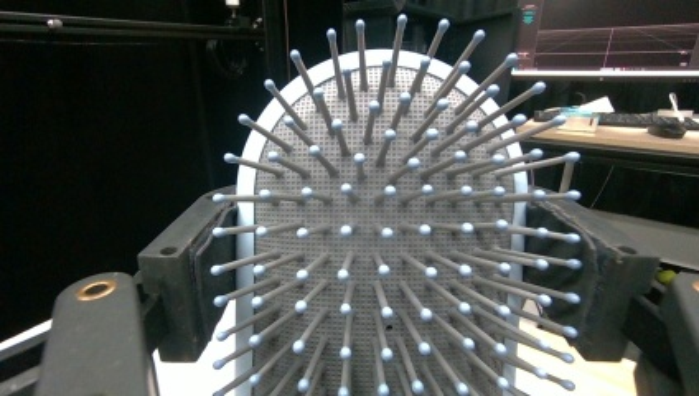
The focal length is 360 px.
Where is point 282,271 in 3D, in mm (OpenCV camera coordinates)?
(-17, 18, 90)

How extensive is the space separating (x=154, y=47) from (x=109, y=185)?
0.424m

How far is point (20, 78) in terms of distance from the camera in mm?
818

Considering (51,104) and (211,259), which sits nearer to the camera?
(211,259)

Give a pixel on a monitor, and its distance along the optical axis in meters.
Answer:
(610, 42), 1.197 meters

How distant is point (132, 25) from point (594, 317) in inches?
46.54

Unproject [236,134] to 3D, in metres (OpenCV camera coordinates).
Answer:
(-0.433, -0.244, 1.383)

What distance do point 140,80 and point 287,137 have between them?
45.74 inches

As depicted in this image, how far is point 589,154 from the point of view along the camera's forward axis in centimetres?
88.2

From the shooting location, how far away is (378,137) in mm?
90

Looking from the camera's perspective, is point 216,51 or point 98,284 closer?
point 98,284

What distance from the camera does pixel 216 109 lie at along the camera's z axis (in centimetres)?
128.5

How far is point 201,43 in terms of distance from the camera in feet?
3.841

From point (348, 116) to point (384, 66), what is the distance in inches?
0.61

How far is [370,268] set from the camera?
0.089 m

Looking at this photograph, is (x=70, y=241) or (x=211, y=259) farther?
(x=70, y=241)

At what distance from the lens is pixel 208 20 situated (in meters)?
1.171

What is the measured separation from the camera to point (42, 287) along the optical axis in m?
0.933
